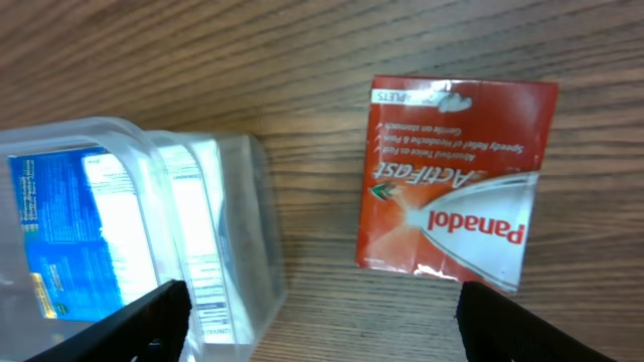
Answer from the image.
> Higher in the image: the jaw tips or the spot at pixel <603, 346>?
the jaw tips
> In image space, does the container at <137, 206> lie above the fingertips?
yes
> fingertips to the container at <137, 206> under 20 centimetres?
yes
